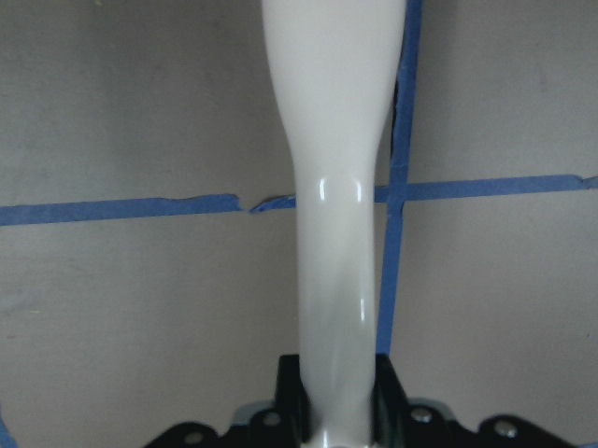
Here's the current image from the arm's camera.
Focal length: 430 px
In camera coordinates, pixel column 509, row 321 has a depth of 28.2 cm.
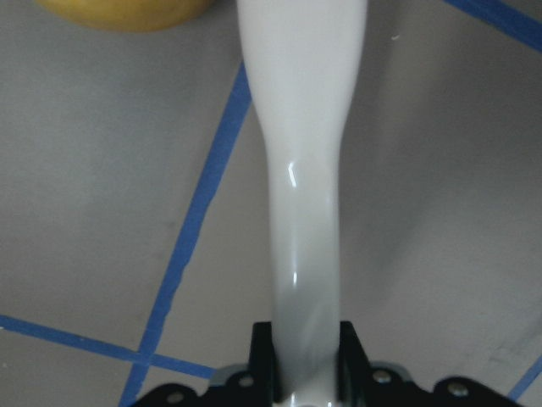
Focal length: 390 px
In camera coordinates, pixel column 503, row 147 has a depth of 19.5 cm.
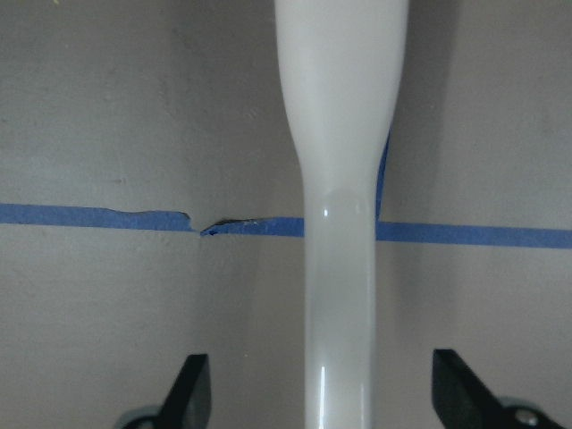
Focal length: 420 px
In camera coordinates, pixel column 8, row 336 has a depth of 21.9 cm.
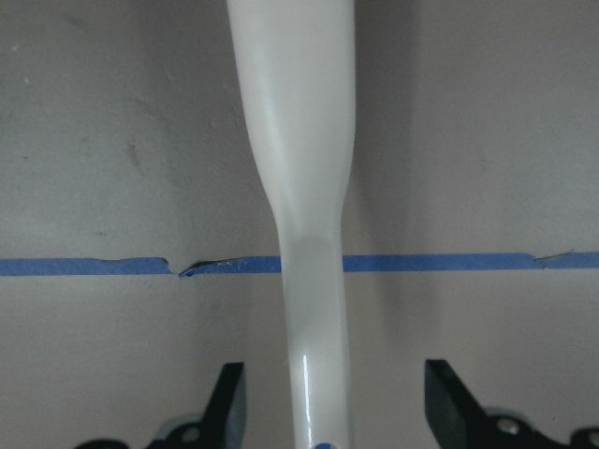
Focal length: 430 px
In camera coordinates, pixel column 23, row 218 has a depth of 21.2 cm.
